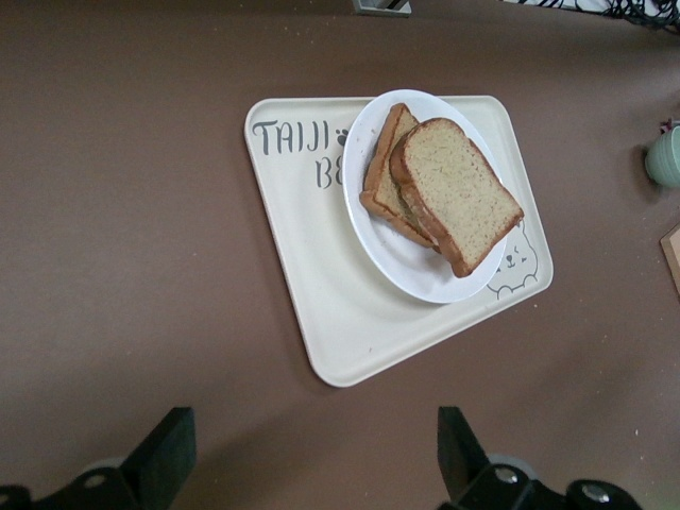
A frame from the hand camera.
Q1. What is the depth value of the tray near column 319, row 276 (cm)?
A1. 37.6

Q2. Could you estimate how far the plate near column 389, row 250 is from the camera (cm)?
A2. 41.7

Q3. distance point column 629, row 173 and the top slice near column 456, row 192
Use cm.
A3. 53.7

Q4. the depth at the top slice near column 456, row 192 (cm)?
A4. 40.0

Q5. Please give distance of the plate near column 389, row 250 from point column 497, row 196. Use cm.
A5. 12.6

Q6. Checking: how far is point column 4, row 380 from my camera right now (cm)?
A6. 25.3

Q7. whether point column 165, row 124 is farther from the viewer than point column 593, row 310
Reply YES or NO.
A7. NO

